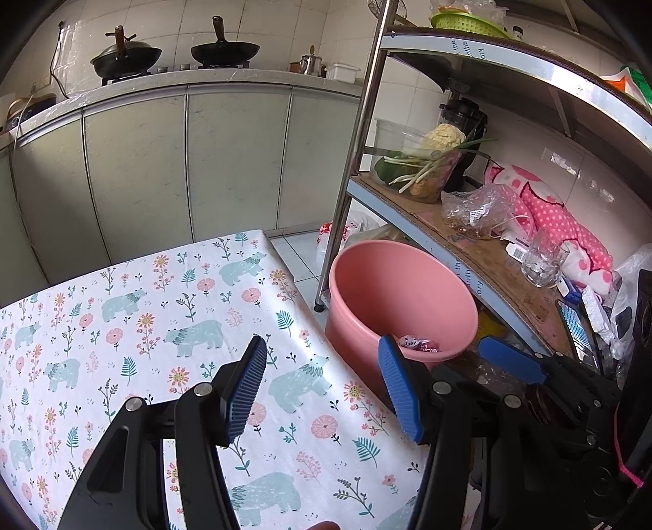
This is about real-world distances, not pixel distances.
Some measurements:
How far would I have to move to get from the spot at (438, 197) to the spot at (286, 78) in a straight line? 69.6 cm.
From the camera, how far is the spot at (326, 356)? 22.8 cm.
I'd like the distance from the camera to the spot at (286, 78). 73.6 cm.
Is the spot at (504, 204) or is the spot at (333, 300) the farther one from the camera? The spot at (504, 204).
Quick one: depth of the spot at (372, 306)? 47.4 cm.
